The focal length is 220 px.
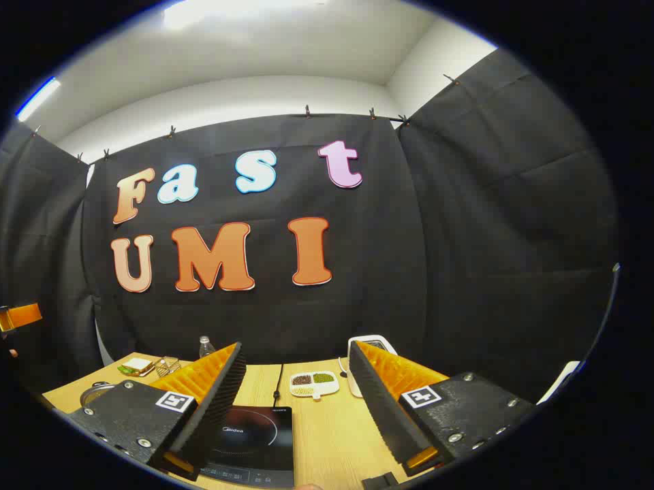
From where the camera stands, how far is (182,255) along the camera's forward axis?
30.97 inches

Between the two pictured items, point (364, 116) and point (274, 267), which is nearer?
point (274, 267)

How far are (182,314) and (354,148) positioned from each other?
1.224 m

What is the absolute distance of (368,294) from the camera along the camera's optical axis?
89.4 centimetres

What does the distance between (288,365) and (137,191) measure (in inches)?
47.00

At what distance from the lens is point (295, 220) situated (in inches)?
35.42

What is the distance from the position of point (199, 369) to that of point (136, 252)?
1.039m

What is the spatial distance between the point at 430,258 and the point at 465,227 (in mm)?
243

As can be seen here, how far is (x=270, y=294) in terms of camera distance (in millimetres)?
836

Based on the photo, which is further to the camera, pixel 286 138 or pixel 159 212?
pixel 286 138

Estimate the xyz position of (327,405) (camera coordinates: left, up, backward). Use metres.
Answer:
(-0.025, -0.503, -0.448)

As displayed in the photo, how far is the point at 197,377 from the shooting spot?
0.080 m

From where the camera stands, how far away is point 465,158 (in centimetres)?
78.9

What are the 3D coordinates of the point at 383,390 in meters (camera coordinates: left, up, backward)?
(-0.031, -0.078, -0.080)

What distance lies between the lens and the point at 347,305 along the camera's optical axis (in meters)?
0.875

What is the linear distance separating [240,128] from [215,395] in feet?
4.033

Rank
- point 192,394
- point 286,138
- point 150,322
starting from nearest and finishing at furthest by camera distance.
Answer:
1. point 192,394
2. point 150,322
3. point 286,138

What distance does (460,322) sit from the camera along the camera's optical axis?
2.512ft

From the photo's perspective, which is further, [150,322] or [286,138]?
[286,138]

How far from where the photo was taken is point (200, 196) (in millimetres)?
841

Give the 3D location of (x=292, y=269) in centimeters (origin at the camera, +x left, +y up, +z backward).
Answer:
(13.7, -11.4, -86.5)

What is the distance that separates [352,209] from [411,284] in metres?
0.466

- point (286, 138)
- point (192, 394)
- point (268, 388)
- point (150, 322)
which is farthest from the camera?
point (286, 138)
